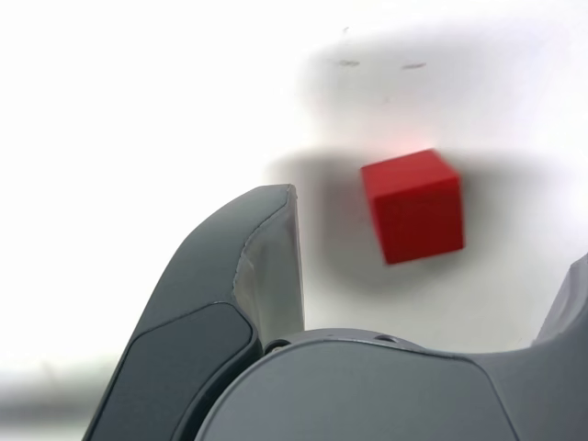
In this image, is the red cube narrower than 80 mm? (Y/N)
Answer: Y
Give me the range from the camera to the red cube. Answer in mm. Roughly is fine. Leave out the unit.
Answer: 162
